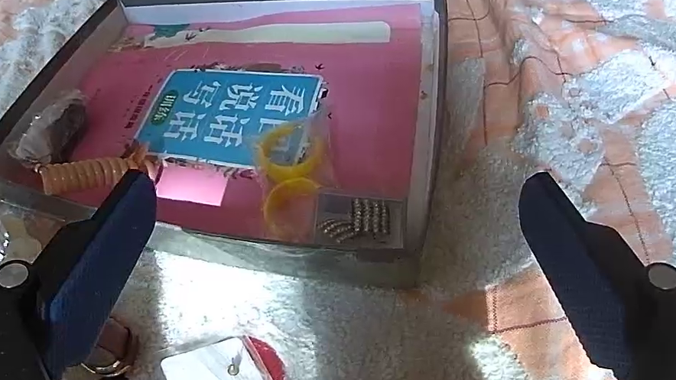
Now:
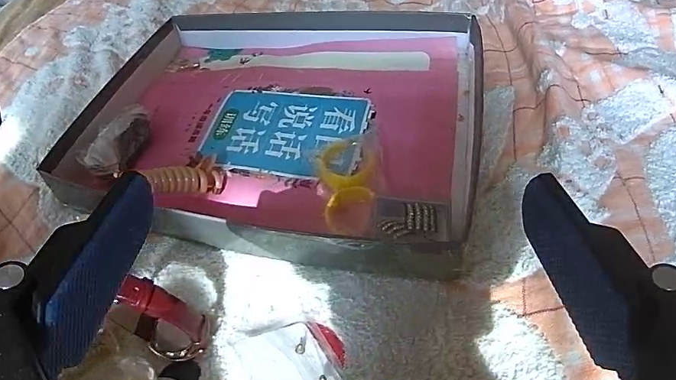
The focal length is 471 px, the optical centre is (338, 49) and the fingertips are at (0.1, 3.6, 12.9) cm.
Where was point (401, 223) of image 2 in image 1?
[346, 224]
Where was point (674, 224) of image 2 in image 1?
[671, 219]
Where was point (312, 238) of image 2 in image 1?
[241, 243]
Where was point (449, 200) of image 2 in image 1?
[405, 194]
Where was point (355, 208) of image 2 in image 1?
[298, 203]
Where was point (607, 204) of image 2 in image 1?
[594, 197]
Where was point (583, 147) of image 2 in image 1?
[565, 128]
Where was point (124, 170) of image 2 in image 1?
[60, 162]
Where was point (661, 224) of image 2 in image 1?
[656, 219]
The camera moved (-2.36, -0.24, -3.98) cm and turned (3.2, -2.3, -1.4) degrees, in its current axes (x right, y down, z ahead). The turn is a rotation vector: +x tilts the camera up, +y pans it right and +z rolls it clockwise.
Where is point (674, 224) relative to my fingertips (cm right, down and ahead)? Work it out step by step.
Match in image 1: (671, 219)
Lens distortion: too large to triangulate
Depth ≈ 21.2 cm
Right of the camera ≈ 20.0 cm
Down from the camera ≈ 10.4 cm
From the fingertips = (right, down, depth) − fingertips = (20.0, 10.4, 21.2) − (0.1, 3.6, 12.9) = (19.9, 6.8, 8.3) cm
Would the fingertips close on that exact spot? no
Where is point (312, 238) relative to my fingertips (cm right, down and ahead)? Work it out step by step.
Match in image 1: (241, 243)
Lens distortion: too large to triangulate
Depth ≈ 22.7 cm
Right of the camera ≈ -1.3 cm
Down from the camera ≈ 9.7 cm
From the fingertips = (right, down, depth) − fingertips = (-1.3, 9.7, 22.7) − (0.1, 3.6, 12.9) = (-1.4, 6.1, 9.8) cm
Would the fingertips close on that exact spot? no
